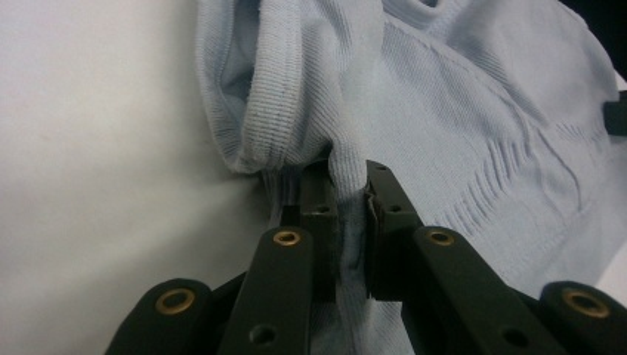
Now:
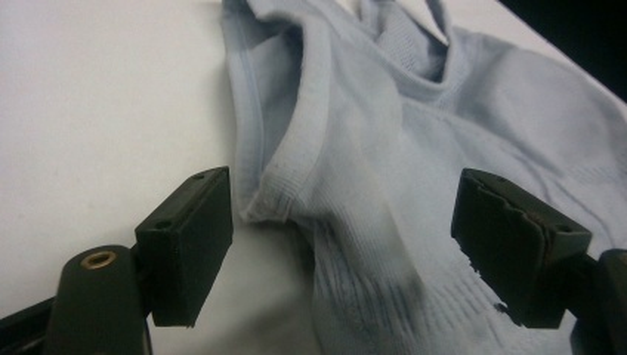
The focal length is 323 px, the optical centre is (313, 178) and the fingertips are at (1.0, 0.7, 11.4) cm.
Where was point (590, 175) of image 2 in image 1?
[568, 132]
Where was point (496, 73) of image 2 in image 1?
[496, 4]
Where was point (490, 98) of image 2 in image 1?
[485, 32]
